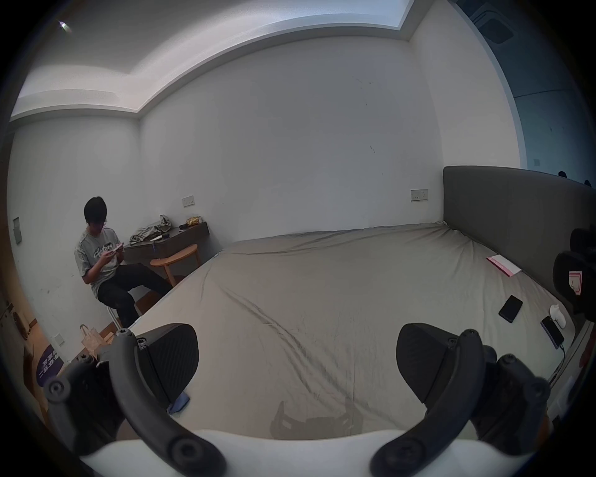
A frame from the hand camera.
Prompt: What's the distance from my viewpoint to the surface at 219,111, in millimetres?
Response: 1242 millimetres

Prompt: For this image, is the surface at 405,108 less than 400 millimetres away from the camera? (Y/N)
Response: N

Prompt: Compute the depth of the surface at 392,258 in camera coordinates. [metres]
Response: 0.864 metres

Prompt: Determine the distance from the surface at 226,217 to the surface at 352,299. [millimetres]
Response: 1366 millimetres

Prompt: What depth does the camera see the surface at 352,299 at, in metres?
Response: 0.636 metres

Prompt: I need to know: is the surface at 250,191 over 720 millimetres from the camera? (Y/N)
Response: Y

